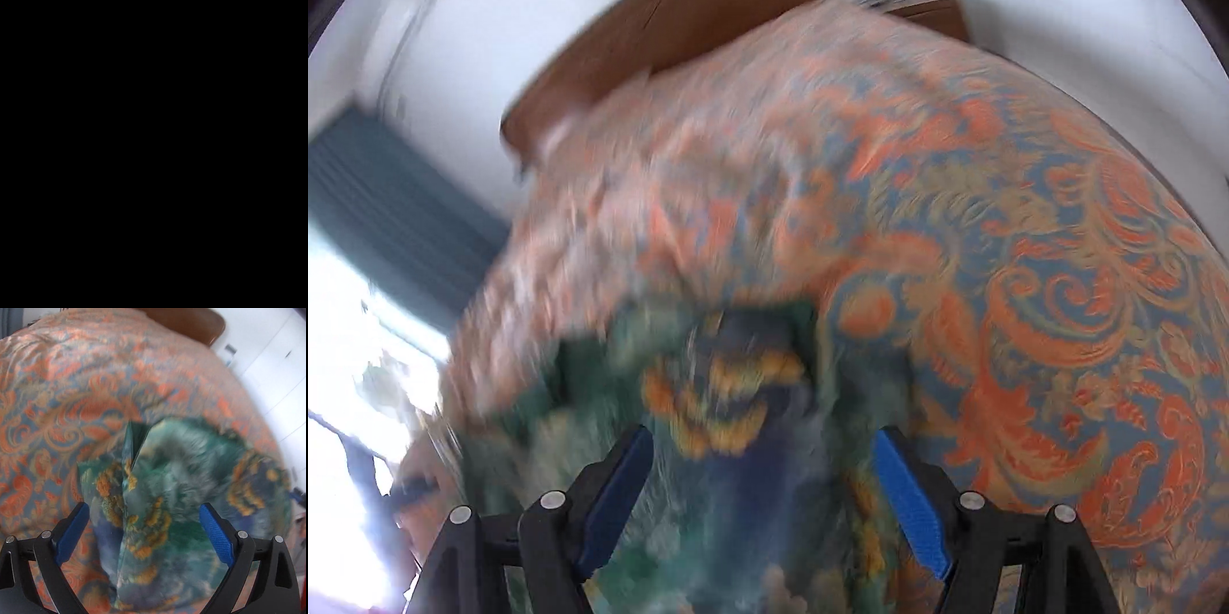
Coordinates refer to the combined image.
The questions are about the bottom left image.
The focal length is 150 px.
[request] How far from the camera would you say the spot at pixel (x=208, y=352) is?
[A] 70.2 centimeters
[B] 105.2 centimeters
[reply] B
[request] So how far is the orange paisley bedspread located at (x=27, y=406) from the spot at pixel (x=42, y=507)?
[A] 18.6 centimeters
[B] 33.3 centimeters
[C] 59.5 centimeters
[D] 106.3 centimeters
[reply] A
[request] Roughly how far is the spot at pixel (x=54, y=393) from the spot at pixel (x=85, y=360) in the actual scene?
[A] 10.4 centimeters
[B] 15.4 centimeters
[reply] B
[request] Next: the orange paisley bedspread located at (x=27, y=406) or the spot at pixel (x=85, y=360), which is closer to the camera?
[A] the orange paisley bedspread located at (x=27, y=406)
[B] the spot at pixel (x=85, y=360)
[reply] A
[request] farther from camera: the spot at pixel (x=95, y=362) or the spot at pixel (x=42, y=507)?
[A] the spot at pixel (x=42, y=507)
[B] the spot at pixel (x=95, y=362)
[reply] B
